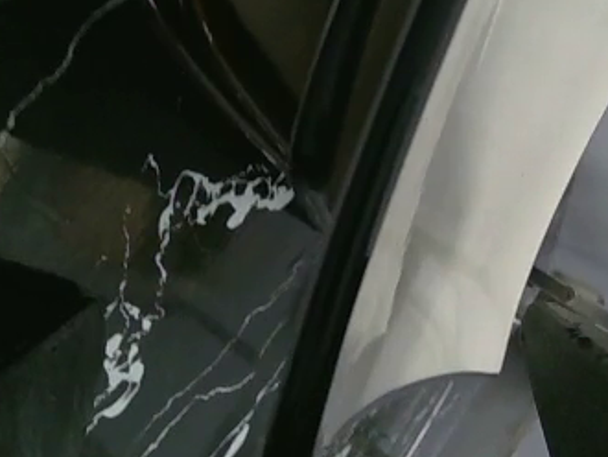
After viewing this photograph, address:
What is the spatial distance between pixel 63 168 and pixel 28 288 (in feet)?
0.08

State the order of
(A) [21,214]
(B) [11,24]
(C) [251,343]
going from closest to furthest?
(B) [11,24], (A) [21,214], (C) [251,343]

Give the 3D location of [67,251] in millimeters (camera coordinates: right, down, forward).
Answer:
(-45, 4, 139)

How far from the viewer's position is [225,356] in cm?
22.5

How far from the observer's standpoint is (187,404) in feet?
0.72

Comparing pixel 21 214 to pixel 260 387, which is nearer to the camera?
pixel 21 214

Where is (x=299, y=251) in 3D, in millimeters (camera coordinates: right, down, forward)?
(-1, 7, 228)

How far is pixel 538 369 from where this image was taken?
13.5 cm

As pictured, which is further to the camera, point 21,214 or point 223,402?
point 223,402

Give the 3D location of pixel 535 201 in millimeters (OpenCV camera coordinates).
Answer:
(71, -8, 217)

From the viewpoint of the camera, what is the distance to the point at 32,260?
0.435 feet

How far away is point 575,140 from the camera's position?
0.23m

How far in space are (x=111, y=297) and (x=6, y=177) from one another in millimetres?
47

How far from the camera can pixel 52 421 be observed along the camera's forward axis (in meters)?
0.12

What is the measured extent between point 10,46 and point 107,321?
0.245 ft

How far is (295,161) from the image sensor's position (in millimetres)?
75

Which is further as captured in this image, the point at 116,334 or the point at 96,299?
the point at 116,334

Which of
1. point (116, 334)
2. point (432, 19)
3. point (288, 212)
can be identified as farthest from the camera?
point (288, 212)

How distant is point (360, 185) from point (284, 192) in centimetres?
12.8

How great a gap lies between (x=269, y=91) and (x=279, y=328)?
6.21 inches

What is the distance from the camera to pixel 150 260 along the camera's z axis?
0.16 metres

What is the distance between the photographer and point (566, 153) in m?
0.23

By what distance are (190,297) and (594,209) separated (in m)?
0.57
